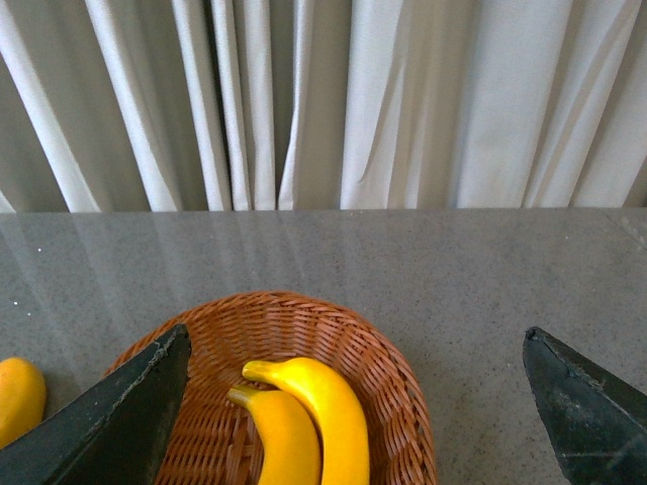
In this picture, how far from the camera is the spot at pixel 485,201? No need to be exact.
Approx. 63 cm.
Estimate how far from the lens the spot at pixel 73,91 is. No need to be exact.
Approx. 58 cm.
Give the range difference of the spot at pixel 588,88 relative to the spot at pixel 107,418. No need to be exact.
Approx. 45 cm.
Q: distance between the spot at pixel 107,418 and the spot at pixel 87,244? No need to be exact.
Approx. 60 cm.
camera to the spot at pixel 468,178 distance pls
No need to be exact.
Approx. 62 cm.
Which one is closer to the lens, the spot at pixel 73,390 or the spot at pixel 87,244, in this image?
The spot at pixel 73,390.
